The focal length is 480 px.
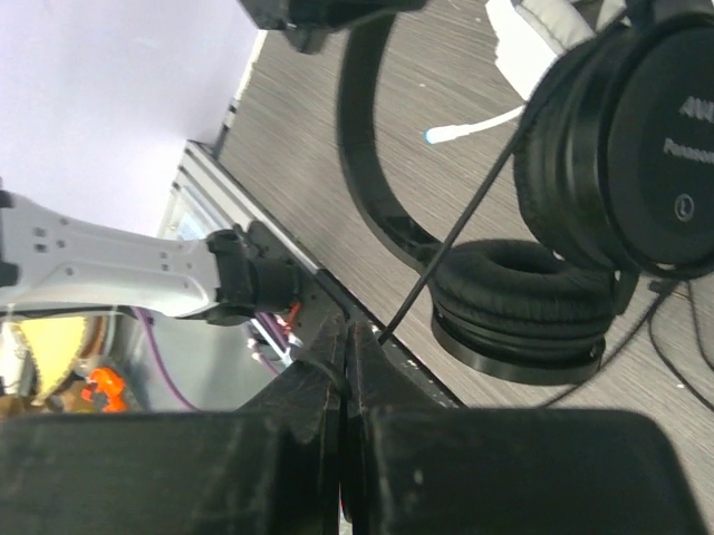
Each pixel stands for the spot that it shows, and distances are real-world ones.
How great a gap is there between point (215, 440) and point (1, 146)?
2.350 feet

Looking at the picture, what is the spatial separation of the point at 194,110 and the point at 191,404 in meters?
0.443

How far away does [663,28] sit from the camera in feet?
0.467

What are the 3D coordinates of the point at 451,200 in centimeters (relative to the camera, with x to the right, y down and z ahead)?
(8.6, -6.2, 44.4)

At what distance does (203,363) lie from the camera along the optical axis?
0.711 m

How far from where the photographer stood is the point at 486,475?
1.23 inches

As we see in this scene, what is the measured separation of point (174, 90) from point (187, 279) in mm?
385

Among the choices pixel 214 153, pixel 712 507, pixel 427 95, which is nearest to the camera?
pixel 712 507

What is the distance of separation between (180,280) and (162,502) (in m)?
0.407

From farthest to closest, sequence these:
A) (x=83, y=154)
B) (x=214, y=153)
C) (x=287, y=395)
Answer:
(x=214, y=153)
(x=83, y=154)
(x=287, y=395)

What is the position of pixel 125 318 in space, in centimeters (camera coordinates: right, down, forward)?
(-41.8, 9.2, 86.5)

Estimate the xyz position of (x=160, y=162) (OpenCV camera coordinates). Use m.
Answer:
(-0.300, -0.160, 0.733)

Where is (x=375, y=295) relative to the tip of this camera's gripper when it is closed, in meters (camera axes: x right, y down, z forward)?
(0.022, 0.010, 0.352)

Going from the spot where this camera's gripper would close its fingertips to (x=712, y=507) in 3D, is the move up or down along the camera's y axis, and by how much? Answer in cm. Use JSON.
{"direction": "down", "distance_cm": 13.9}

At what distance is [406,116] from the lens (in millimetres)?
477

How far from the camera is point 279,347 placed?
1.971 feet

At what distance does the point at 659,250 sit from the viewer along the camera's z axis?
0.153m

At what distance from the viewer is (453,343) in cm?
19.0

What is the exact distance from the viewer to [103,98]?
2.060ft

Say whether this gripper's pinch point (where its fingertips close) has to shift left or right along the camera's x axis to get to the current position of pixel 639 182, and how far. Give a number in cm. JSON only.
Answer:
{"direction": "right", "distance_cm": 9.0}

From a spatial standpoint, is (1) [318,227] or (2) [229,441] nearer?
(2) [229,441]

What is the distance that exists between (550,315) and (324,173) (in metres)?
0.415

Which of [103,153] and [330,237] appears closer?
[330,237]

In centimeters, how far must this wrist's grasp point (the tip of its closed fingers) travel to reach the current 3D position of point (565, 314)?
8.0

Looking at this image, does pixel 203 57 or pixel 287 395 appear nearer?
pixel 287 395

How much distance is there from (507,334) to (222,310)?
0.350m

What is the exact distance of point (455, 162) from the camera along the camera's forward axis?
44.1 centimetres
